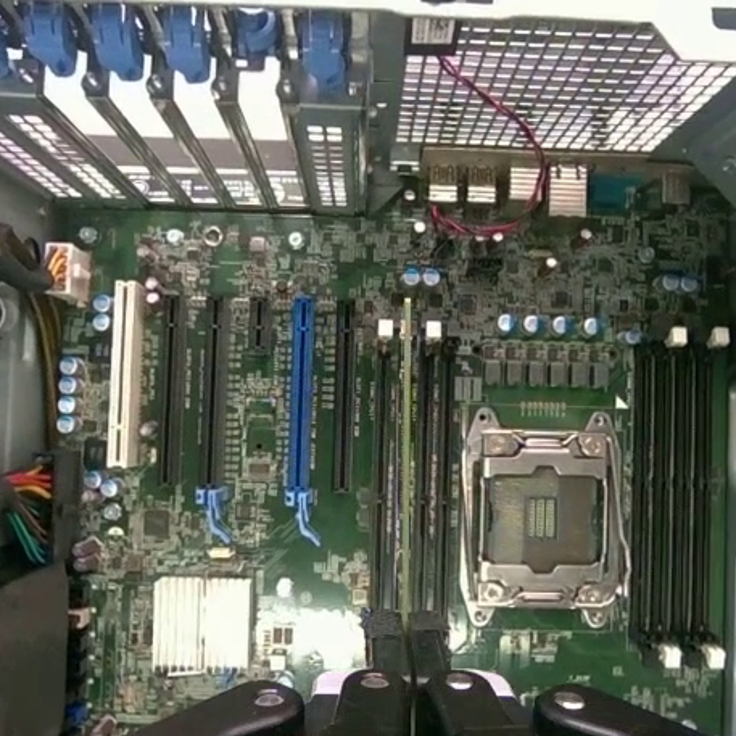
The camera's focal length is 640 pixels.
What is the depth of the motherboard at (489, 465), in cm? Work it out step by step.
Real span: about 30.3 cm
Endpoints: (86, 465), (722, 465)
Apparent span = 722 - 86 = 636 px
Distance = focal length * real span / apparent span = 640 * 30.3 / 636 = 30.5 cm
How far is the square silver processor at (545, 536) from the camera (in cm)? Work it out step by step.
Real span: about 8.3 cm
Endpoints: (545, 432), (545, 607)
Apparent span = 607 - 432 = 175 px
Distance = focal length * real span / apparent span = 640 * 8.3 / 175 = 30.4 cm
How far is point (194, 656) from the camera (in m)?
0.290
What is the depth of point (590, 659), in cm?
30.1
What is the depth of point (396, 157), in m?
0.280
